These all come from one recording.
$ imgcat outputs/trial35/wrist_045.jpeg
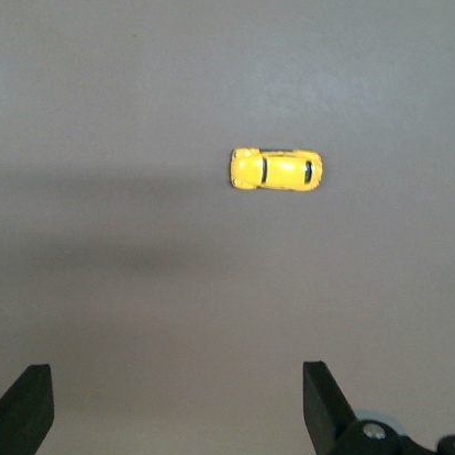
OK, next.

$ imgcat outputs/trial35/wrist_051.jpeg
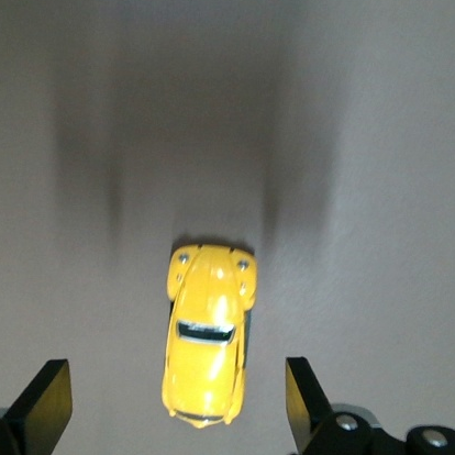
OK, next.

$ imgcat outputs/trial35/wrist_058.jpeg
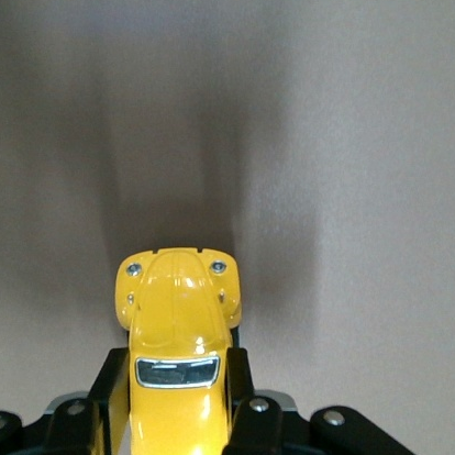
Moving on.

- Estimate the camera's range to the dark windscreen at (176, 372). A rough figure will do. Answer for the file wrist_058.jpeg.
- 14 cm
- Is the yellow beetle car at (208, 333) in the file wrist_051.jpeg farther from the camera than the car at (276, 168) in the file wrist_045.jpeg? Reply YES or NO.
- NO
